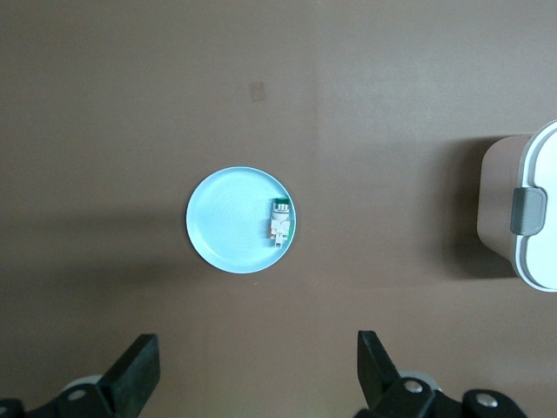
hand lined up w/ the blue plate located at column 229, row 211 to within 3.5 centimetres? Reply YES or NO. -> NO.
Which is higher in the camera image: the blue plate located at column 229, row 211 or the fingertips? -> The blue plate located at column 229, row 211.
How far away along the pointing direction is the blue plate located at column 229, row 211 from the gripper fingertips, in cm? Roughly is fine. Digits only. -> 42
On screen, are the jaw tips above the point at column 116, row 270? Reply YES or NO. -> NO.
